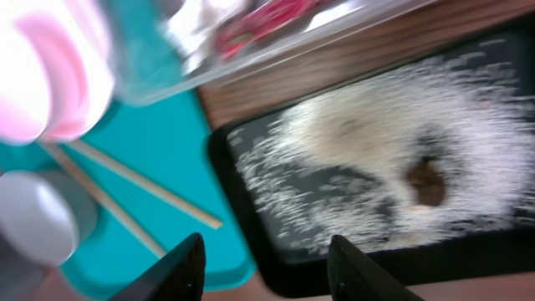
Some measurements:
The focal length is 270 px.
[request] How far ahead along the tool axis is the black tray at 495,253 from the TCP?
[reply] About 106 millimeters.
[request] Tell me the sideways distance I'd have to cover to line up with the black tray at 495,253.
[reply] 201 millimeters right, roughly.
